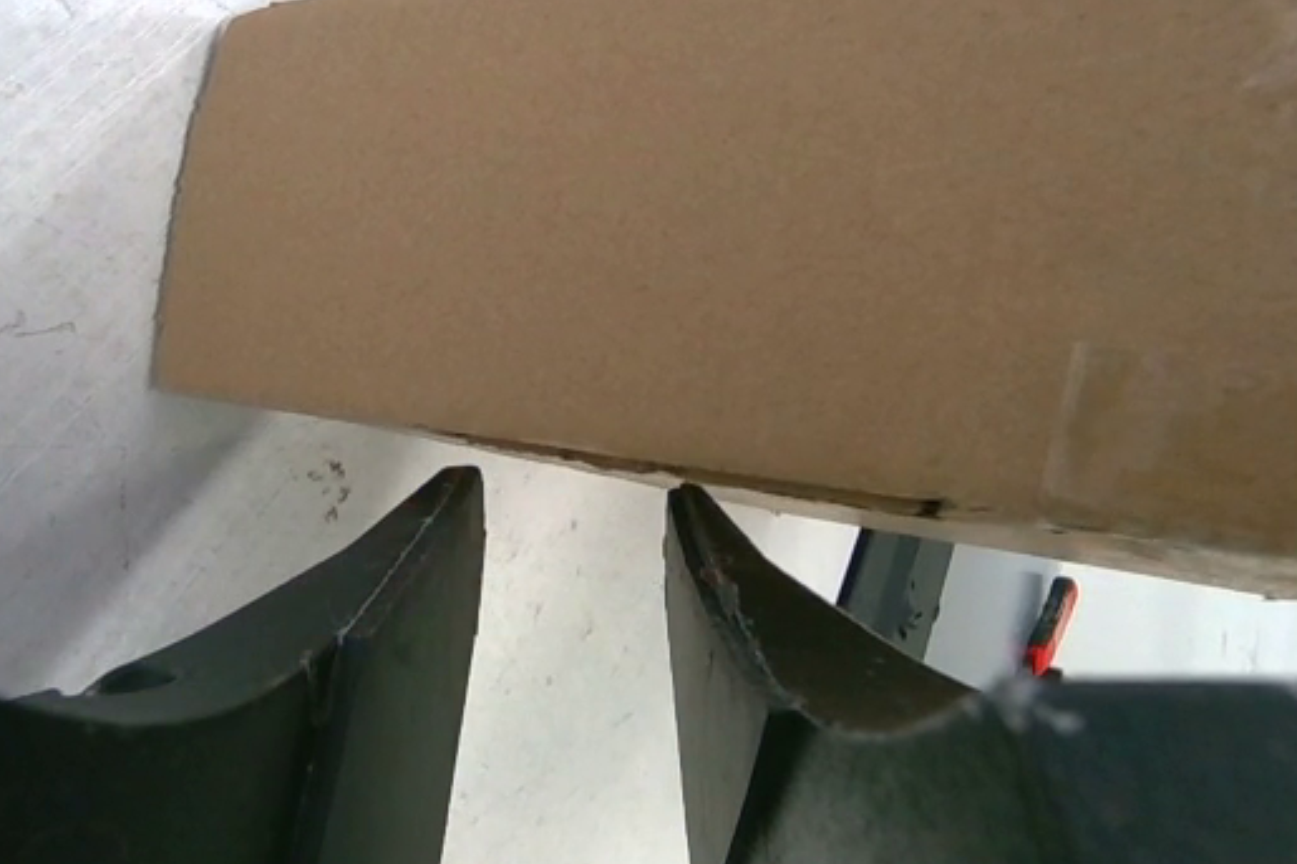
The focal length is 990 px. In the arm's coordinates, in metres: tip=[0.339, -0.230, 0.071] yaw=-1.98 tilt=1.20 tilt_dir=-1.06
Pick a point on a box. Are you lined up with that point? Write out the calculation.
Box: at (970, 207)
Where the gripper would land if it went straight down: (312, 466)
Gap right in the picture ≈ -0.034 m (as if seen from straight overhead; perspective puts the point's pixel right of the landing spot)
Gap up in the picture ≈ 0.035 m
Picture right, in the arm's axes = (cos(yaw), sin(yaw)) = (cos(-1.98), sin(-1.98)) = (-0.398, -0.917)
Picture up, in the arm's axes = (-sin(yaw), cos(yaw)) = (0.917, -0.398)
Move = gap right × picture right + gap up × picture up = -0.034 × (-0.398, -0.917) + 0.035 × (0.917, -0.398) = (0.046, 0.017) m
Target = tip + move = (0.339, -0.230) + (0.046, 0.017) = (0.385, -0.213) m
Length of the move = √(0.046² + 0.017²) = 0.049 m
Lined up (within 0.02 m)? 0.049 ≥ 0.02, so no
